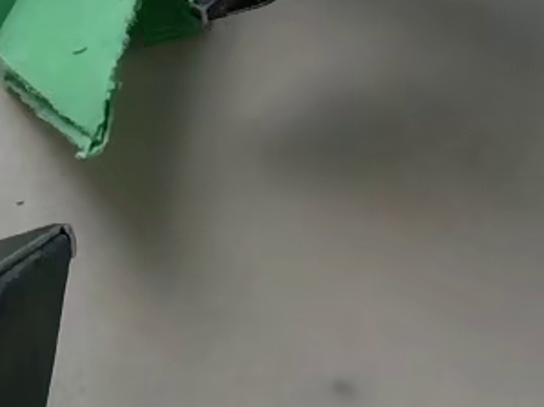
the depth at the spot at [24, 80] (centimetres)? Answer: The camera is 14.2 centimetres from the spot at [24, 80].
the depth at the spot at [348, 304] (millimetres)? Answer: Estimated at 149 millimetres.
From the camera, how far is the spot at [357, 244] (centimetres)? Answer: Close to 15.8 centimetres.
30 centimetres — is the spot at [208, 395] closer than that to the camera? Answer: Yes
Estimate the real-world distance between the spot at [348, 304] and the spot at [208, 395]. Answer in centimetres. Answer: I'd say 3.6 centimetres.
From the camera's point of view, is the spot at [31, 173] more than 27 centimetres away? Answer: No
